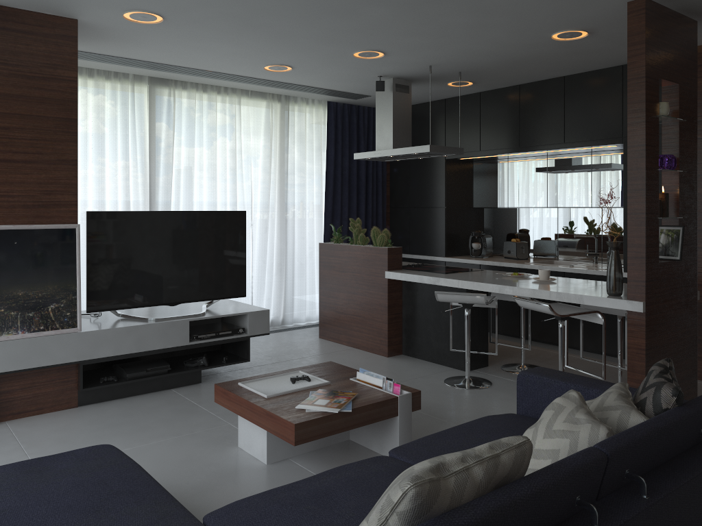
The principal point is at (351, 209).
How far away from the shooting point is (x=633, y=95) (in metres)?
3.61

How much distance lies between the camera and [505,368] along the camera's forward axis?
194 inches

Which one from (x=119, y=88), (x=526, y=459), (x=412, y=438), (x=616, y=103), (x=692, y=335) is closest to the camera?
(x=526, y=459)

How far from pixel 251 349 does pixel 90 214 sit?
2108mm

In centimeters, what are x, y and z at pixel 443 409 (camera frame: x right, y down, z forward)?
(60, 130, 394)

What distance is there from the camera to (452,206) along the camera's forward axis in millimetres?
6899

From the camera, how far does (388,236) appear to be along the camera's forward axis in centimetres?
548

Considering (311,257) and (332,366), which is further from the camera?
(311,257)

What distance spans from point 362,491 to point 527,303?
2249mm

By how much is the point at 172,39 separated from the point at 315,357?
288 cm

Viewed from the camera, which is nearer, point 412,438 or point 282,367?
point 412,438

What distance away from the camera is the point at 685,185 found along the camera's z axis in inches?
153

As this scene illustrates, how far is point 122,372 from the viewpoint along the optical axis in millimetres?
4198

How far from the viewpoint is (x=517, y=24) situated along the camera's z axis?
13.4ft

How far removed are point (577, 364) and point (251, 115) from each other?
4.01m

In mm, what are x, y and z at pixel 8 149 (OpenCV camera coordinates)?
(-2107, -366, 3727)

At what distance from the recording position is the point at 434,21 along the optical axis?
402 cm

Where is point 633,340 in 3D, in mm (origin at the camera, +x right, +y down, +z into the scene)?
(1683, 787, 3612)

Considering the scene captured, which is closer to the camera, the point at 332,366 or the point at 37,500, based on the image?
the point at 37,500

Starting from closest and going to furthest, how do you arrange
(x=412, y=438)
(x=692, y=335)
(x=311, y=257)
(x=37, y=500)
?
1. (x=37, y=500)
2. (x=412, y=438)
3. (x=692, y=335)
4. (x=311, y=257)

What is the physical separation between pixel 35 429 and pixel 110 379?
0.59 metres

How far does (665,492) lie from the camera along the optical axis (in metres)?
1.85

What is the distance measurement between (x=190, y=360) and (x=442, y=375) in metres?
1.97
